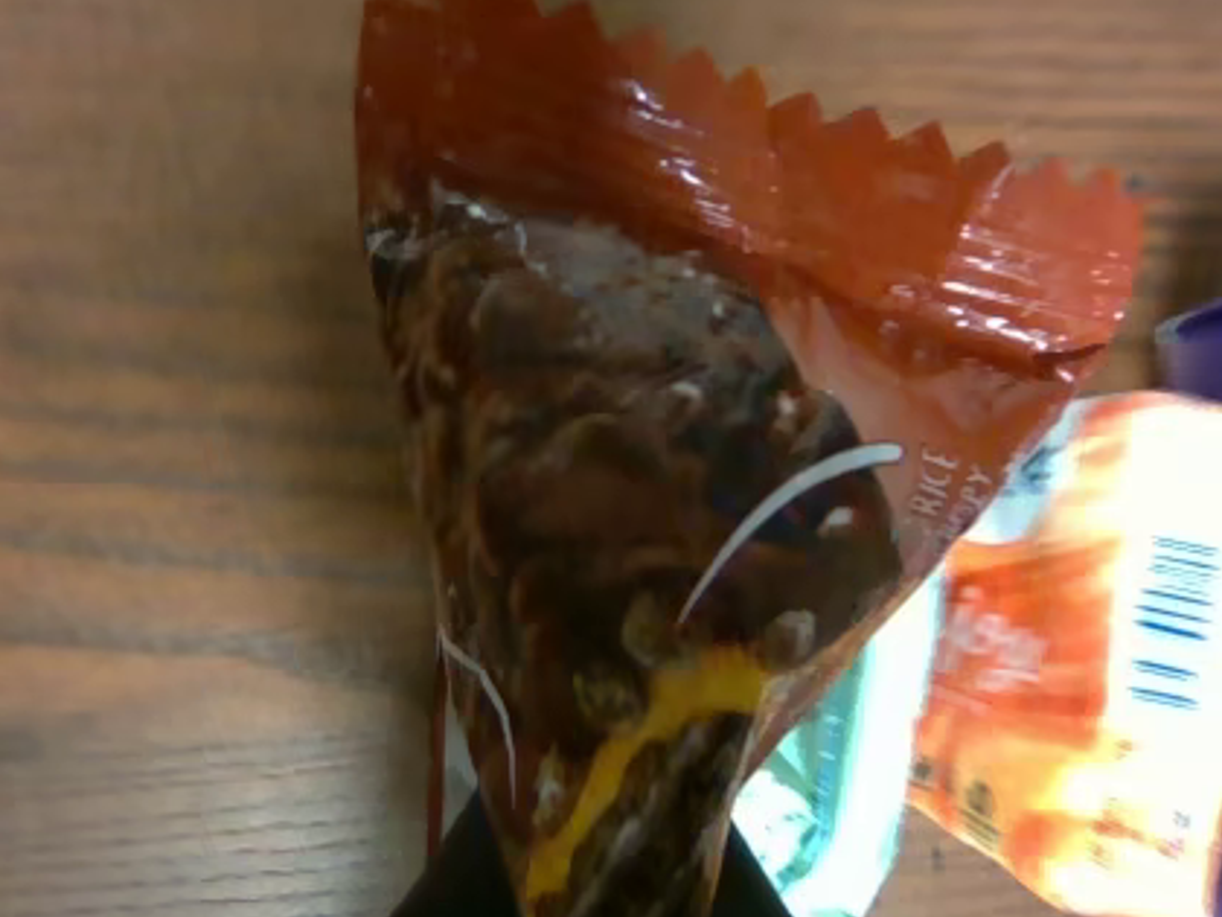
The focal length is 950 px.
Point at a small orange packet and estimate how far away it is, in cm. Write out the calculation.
Pixel: (1112, 566)
Opposite edges: (1043, 894), (1152, 393)
Size in the image = √((1152 − 1043)² + (894 − 393)²) = 513 px
Actual size ≈ 7.3 cm
Distance = focal length × actual size ÷ size in the image = 950 × 7.3 ÷ 513 = 13.5 cm
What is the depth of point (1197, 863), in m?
0.130
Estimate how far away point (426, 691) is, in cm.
16.9
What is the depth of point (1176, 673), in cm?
12.9
